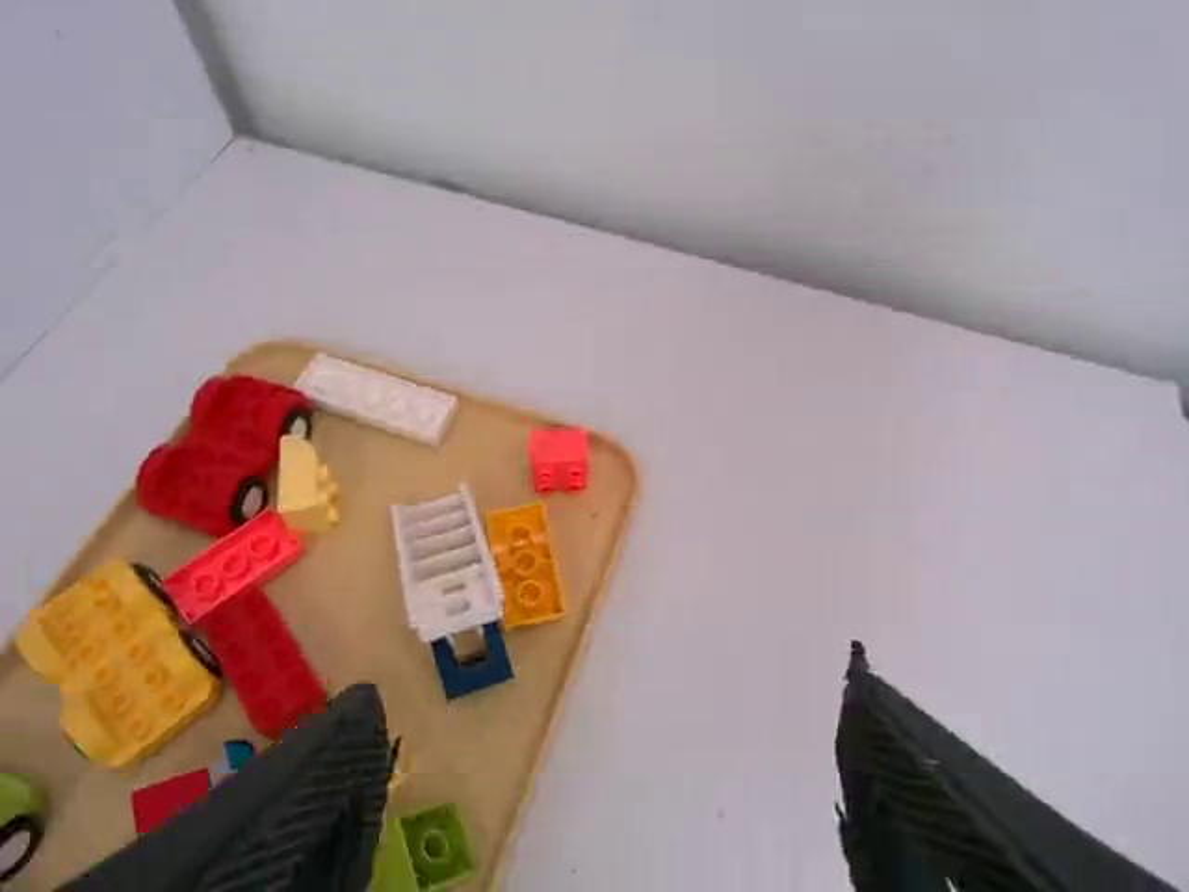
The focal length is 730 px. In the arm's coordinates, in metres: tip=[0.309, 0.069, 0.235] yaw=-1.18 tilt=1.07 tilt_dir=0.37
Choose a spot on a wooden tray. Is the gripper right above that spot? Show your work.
Wooden tray: pixel (476, 747)
Spot straight below the gripper: (594, 885)
Gap right in the picture ≈ -0.057 m
Gap up in the picture ≈ 0.057 m
Picture right, in the arm's axes = (cos(yaw), sin(yaw)) = (cos(-1.18), sin(-1.18)) = (0.381, -0.925)
Picture up, in the arm's axes = (-sin(yaw), cos(yaw)) = (0.925, 0.381)
Move = gap right × picture right + gap up × picture up = -0.057 × (0.381, -0.925) + 0.057 × (0.925, 0.381) = (0.031, 0.074) m
New position = tip + move = (0.309, 0.069) + (0.031, 0.074) = (0.340, 0.143) m
Length of the move = √(0.031² + 0.074²) = 0.080 m
Lined up (within 0.02 m)? 0.080 ≥ 0.02, so no
